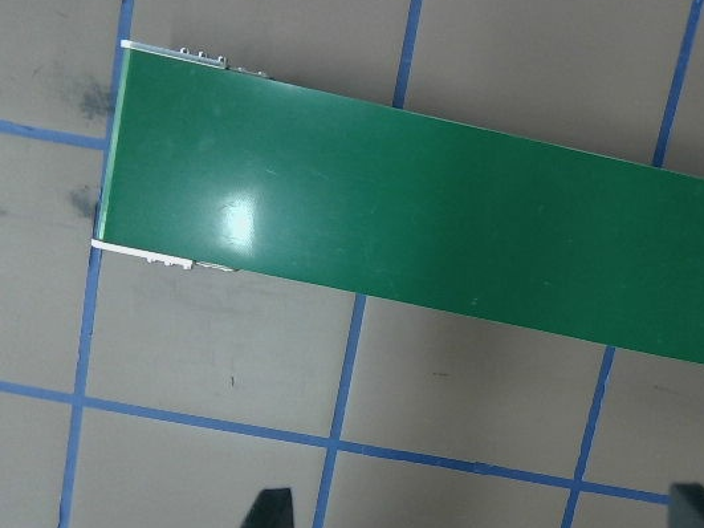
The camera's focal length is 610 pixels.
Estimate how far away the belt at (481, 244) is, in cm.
48.5
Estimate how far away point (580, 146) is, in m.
0.556
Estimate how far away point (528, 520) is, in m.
0.603
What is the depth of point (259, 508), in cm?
13.1
